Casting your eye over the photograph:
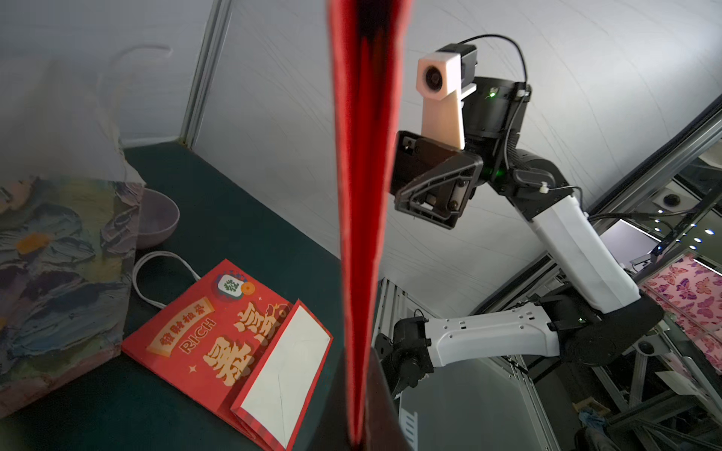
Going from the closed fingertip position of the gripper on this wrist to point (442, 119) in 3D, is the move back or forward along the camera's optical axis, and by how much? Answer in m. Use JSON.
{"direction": "forward", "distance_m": 0.163}

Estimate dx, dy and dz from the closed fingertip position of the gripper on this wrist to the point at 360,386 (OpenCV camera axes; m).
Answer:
(0.001, -0.007, -0.025)

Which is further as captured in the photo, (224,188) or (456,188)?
(224,188)

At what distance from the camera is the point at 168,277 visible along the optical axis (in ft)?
1.42

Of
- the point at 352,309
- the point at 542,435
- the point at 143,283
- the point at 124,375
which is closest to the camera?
the point at 352,309

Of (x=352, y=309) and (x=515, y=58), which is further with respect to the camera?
(x=515, y=58)

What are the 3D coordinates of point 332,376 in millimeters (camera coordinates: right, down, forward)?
(-46, 275, 469)

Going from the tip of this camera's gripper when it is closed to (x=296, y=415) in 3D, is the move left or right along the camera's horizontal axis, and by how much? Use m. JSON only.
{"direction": "left", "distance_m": 0.092}

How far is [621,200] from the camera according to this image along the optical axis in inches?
22.33

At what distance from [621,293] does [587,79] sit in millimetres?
426

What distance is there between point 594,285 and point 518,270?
1.233ft

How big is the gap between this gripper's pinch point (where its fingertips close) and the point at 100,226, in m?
0.25

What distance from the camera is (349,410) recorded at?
0.06 m

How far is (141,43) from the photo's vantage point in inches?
20.62

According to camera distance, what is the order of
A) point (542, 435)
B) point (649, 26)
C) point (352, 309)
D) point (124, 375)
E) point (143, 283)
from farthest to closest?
point (542, 435) → point (649, 26) → point (143, 283) → point (124, 375) → point (352, 309)

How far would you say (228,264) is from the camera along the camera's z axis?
1.665 feet

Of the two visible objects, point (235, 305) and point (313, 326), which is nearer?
point (235, 305)

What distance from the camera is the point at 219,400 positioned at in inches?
13.55

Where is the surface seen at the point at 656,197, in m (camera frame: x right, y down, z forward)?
(0.652, -0.041, 0.548)

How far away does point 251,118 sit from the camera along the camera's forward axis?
71.0 cm

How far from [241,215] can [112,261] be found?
16.26 inches

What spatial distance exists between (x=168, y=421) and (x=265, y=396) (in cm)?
11.4

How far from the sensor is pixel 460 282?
2.457 ft

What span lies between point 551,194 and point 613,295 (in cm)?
17.8

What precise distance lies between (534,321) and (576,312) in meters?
0.06

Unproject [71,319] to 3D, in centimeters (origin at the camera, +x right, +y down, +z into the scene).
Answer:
(-27.3, 9.2, 24.1)

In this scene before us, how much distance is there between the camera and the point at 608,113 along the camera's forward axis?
1.759ft
